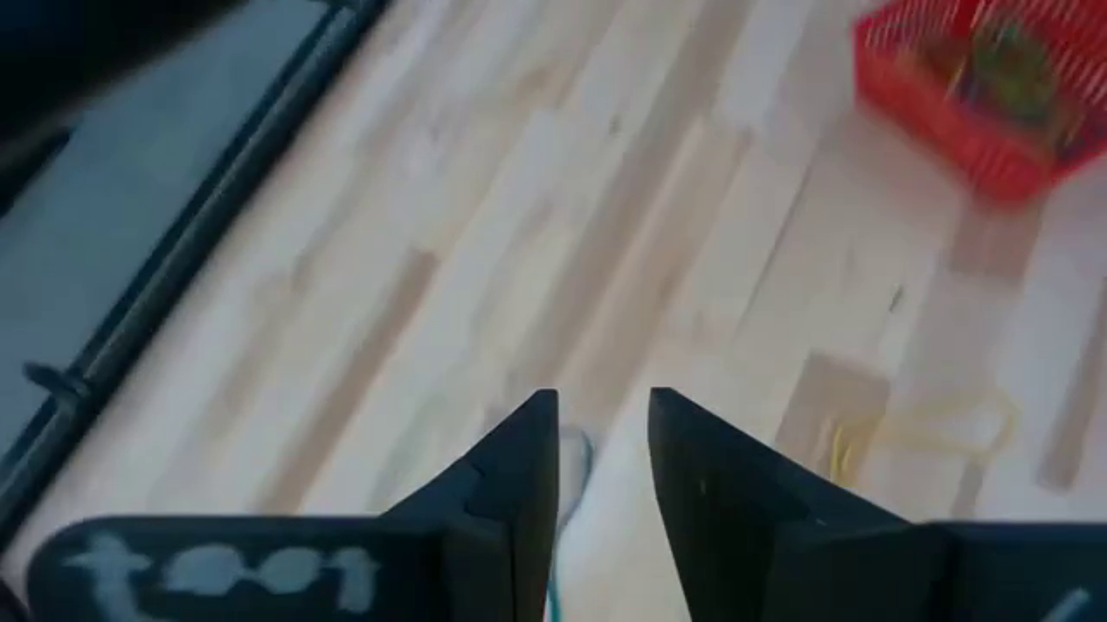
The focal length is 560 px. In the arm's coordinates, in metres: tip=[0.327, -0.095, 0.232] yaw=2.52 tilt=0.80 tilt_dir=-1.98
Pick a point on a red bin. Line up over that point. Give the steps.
Red bin: at (1009, 170)
Where the gripper would land: (666, 520)
Gap right in the image: about 0.206 m
Gap up in the image: about 0.177 m
Image right, in the arm's axes = (cos(yaw), sin(yaw)) = (cos(2.52), sin(2.52)) = (-0.813, 0.582)
Image up, in the arm's axes = (-sin(yaw), cos(yaw)) = (-0.582, -0.813)
Move = gap right * image right + gap up * image up = 0.206 * (-0.813, 0.582) + 0.177 * (-0.582, -0.813) = (-0.270, -0.024) m
New position = tip + move = (0.327, -0.095) + (-0.270, -0.024) = (0.057, -0.119) m
Length of the move = sqrt((-0.270)^2 + (-0.024)^2) = 0.271 m
Lined up before moving (within 0.02 m)? 0.271 >= 0.02, so no
